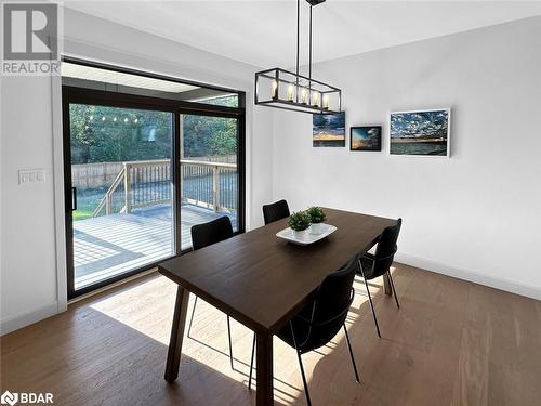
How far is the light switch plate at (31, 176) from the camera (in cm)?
263.3
